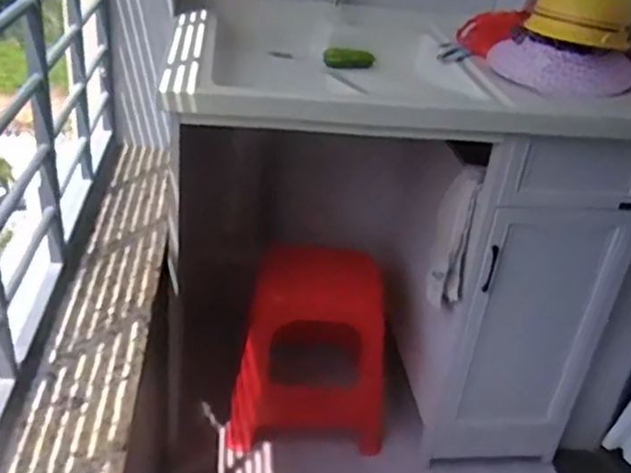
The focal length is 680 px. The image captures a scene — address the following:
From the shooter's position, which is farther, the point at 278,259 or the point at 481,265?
the point at 278,259

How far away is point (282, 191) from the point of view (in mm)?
1878

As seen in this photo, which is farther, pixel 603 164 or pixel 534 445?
pixel 534 445

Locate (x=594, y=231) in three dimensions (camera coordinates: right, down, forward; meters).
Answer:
(0.571, -0.011, 1.401)

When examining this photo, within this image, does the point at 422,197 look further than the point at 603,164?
Yes

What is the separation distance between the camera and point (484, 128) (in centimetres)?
125.5

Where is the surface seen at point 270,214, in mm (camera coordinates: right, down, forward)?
(-128, -63, 1932)

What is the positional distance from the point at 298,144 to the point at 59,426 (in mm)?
1014

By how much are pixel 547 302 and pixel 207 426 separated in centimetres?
91.1

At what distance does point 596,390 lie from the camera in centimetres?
170.5

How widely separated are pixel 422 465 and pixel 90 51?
126.1 cm

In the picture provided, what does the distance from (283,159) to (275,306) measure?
0.420 m

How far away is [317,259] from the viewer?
64.76 inches

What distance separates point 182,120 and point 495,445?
1.101m

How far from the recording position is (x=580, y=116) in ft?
4.010

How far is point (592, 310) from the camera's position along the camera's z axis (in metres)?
1.519

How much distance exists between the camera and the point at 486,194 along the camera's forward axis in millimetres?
1389

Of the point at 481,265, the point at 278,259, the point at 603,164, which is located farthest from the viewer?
the point at 278,259

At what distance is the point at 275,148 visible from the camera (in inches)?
70.59

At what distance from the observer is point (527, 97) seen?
1.296m

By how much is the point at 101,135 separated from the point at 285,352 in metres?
0.678

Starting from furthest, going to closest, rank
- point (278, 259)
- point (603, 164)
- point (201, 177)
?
point (201, 177)
point (278, 259)
point (603, 164)

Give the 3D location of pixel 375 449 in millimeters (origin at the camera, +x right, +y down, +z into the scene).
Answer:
(150, 536, 1708)
